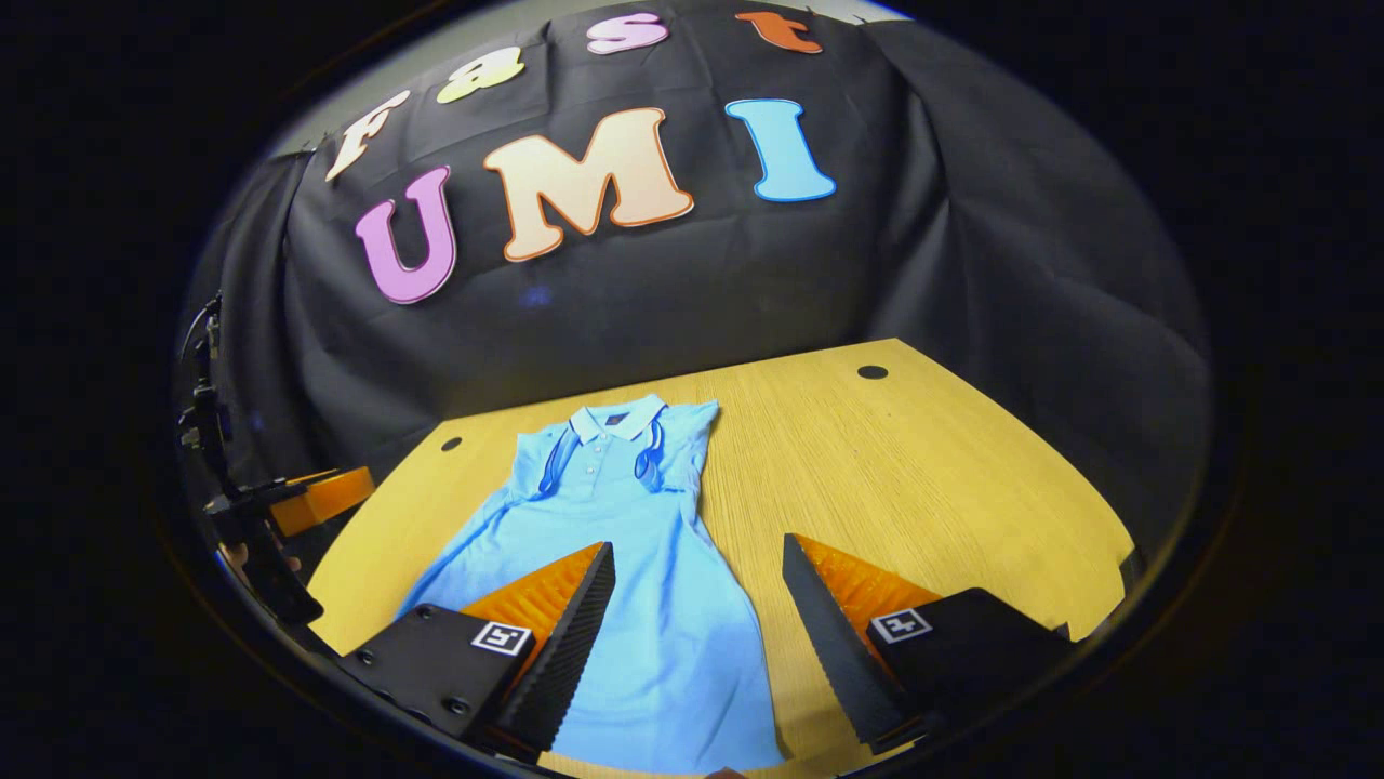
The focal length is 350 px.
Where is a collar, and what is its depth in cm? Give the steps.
Pixel: (588, 420)
Edges: (574, 430), (656, 414)
Apparent size = sqrt((656 - 574)^2 + (430 - 414)^2) = 84 px
True size: about 14.0 cm
Distance from the camera = focal length * true size / apparent size = 350 * 14.0 / 84 = 58.3 cm
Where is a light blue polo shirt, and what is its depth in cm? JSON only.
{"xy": [598, 496], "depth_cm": 39.0}
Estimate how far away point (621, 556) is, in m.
0.301
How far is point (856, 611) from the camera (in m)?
0.076
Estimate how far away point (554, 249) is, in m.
0.535
